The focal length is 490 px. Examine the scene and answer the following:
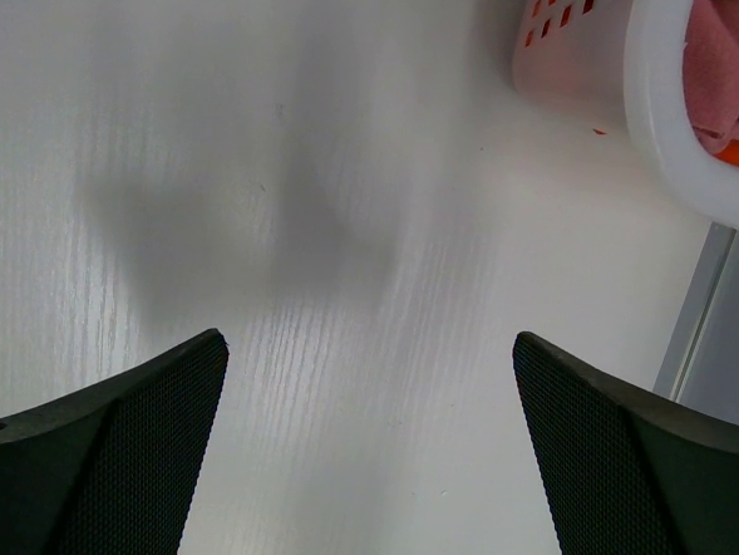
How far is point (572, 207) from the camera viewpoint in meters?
0.229

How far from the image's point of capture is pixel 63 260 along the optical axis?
0.166 meters

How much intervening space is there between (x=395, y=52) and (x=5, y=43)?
0.125 m

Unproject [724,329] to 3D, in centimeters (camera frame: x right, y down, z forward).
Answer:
(23.0, 3.4, 31.2)

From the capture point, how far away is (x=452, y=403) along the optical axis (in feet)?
0.769

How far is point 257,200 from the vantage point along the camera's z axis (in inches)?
7.16

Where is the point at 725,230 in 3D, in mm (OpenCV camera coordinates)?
(206, -27, 279)

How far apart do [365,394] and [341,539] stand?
0.251ft

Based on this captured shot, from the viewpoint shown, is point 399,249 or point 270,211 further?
point 399,249

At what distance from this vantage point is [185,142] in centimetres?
16.9

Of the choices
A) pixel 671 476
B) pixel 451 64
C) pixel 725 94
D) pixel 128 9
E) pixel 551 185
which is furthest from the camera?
pixel 551 185

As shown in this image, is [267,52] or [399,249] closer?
[267,52]

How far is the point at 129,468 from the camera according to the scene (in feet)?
0.311

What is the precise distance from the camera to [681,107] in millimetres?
104

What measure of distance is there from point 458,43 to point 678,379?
0.800ft

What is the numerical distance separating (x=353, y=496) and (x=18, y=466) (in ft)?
0.608

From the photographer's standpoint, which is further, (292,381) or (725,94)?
(292,381)

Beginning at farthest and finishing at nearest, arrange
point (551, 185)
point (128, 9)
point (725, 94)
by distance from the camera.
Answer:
1. point (551, 185)
2. point (128, 9)
3. point (725, 94)

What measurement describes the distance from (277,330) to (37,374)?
0.085m

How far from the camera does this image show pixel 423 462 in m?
0.238

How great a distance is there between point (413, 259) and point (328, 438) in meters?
0.088

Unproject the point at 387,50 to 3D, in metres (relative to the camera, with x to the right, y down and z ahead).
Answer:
(0.007, -0.084, 0.183)

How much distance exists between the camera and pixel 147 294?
17.8 cm
